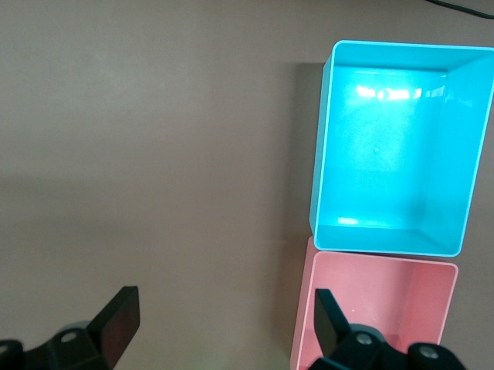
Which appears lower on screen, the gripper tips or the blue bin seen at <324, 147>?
In the frame, the gripper tips appear lower than the blue bin seen at <324, 147>.
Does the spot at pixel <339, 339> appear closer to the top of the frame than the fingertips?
No.
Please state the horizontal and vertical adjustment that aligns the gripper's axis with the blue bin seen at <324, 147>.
Move the gripper 130 mm right and 84 mm up.
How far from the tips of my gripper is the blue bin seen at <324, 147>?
My estimate: 342 mm.
